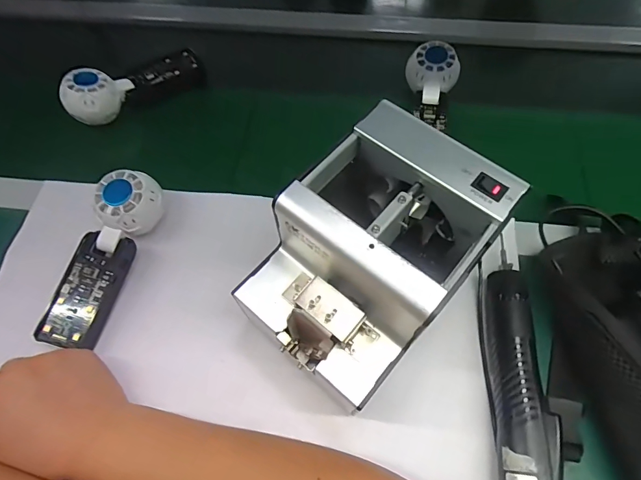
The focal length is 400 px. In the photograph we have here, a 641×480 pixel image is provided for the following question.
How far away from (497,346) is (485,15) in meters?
1.110

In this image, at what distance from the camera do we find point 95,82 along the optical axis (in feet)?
1.566

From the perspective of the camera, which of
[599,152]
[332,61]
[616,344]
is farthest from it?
[332,61]

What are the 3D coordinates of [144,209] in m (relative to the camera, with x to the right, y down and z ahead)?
(-0.168, -0.029, 0.380)

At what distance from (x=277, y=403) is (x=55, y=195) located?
37.3 cm

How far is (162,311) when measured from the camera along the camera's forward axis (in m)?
0.384

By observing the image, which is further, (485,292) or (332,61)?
(332,61)

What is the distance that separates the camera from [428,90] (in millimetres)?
483

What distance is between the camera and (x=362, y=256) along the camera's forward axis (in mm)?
244

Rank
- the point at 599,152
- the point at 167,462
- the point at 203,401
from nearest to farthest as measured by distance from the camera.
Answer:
1. the point at 167,462
2. the point at 203,401
3. the point at 599,152

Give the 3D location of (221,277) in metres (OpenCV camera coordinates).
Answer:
(-0.100, 0.037, 0.399)

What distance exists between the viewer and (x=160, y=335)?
376 mm

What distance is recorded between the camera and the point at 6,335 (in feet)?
1.565

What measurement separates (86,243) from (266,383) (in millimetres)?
212

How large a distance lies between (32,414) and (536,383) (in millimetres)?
379

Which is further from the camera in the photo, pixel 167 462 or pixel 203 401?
pixel 203 401

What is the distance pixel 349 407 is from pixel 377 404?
24 millimetres

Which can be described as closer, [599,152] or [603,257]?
[603,257]

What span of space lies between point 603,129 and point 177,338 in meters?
0.633

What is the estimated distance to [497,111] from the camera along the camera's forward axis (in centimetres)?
60.8

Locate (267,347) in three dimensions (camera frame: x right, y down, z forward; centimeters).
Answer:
(-4.7, 9.6, 35.6)

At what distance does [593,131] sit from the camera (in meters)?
0.582

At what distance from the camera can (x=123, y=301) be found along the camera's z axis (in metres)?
0.382
